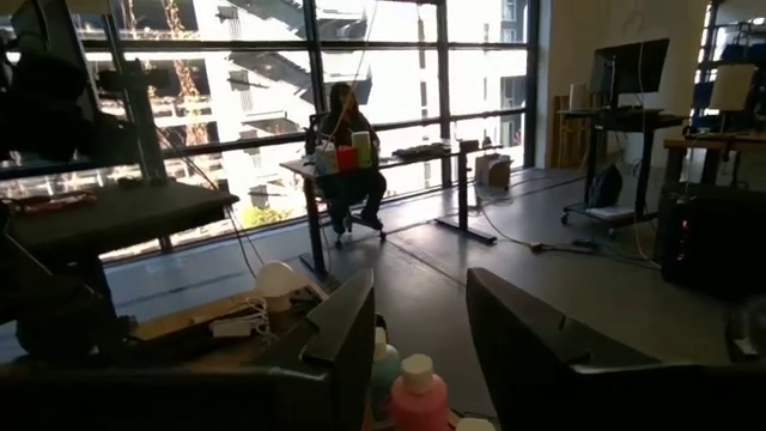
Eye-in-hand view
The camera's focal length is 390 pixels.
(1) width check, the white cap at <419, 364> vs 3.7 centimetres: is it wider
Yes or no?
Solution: No
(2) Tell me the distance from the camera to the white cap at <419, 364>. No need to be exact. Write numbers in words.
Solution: Thirty-three centimetres
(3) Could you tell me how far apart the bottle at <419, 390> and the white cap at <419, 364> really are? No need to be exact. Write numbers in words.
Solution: Two centimetres
